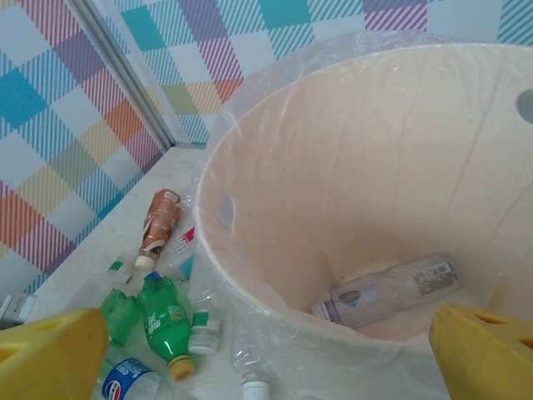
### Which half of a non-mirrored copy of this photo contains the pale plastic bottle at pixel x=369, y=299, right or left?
right

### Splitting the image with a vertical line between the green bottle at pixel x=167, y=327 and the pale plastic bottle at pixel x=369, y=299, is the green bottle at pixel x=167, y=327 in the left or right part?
left

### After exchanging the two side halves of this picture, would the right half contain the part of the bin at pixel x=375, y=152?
no

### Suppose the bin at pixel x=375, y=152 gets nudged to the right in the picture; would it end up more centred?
no

